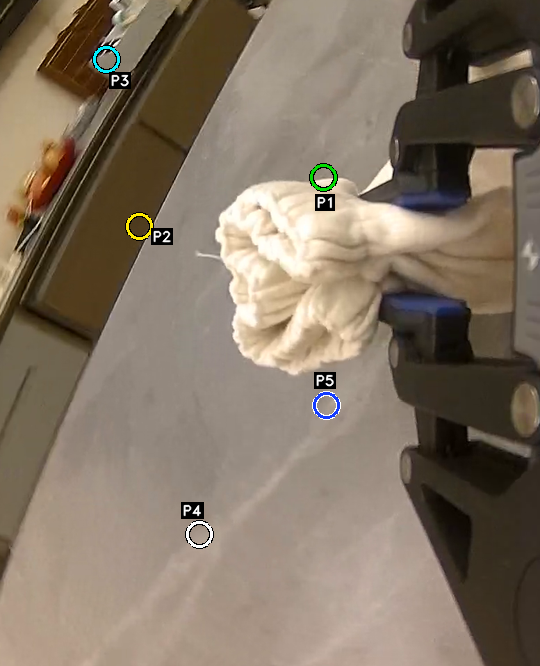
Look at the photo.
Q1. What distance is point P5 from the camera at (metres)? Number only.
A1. 0.22

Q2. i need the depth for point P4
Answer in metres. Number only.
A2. 0.25

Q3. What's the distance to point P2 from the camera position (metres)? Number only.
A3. 1.31

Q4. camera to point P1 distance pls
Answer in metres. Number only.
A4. 0.30

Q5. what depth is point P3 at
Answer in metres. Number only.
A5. 1.24

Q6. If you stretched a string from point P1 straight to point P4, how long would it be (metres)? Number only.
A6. 0.21

